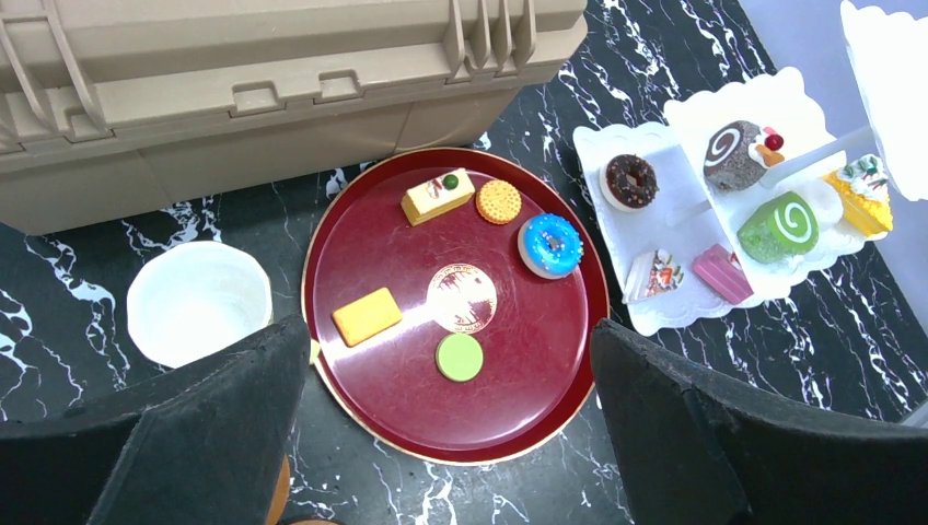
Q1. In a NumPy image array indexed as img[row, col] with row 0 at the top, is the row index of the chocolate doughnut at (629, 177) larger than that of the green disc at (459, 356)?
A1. No

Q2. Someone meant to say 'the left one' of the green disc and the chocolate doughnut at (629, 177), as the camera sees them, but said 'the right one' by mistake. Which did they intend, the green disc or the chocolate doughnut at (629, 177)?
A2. The green disc

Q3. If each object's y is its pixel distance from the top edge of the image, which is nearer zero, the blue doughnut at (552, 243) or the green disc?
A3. The blue doughnut

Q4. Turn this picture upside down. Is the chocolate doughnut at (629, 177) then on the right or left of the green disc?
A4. Left

